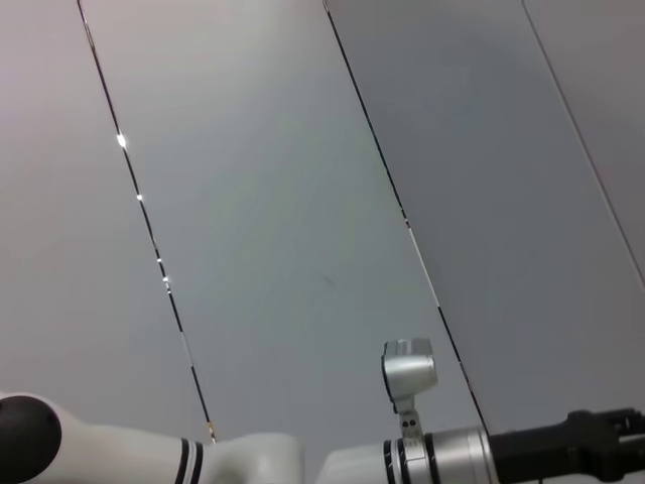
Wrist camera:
Operator: Need depth of point (x=629, y=104) from the camera. Roughly is fine. Don't use digits.
Robot: Fifty-nine centimetres.
Operator: Check the photo: how much farther is point (x=410, y=292) than point (x=560, y=304)? Roughly is fine. Don't use digits.
Robot: Twenty-six centimetres.
Operator: Which one is more distant from the lens: point (x=604, y=29) or point (x=56, y=373)?
Robot: Point (x=56, y=373).
Operator: How far back from the lens is point (x=497, y=301)? Roughly is fine. Don't use digits.
Robot: Eighty-seven centimetres.
Operator: From this vantage point, how far off is point (x=511, y=429)? Roughly is fine. Don't use digits.
Robot: Ninety-three centimetres.
